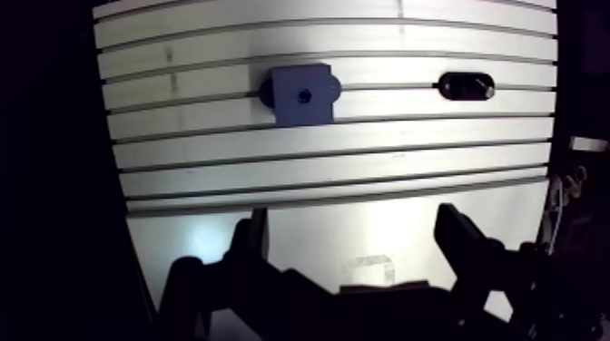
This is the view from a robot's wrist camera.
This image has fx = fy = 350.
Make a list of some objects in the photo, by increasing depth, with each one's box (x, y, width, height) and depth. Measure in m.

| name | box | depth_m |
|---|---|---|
| blue plastic block | [260, 63, 81, 64] | 0.432 |
| black oval part | [438, 72, 57, 29] | 0.489 |

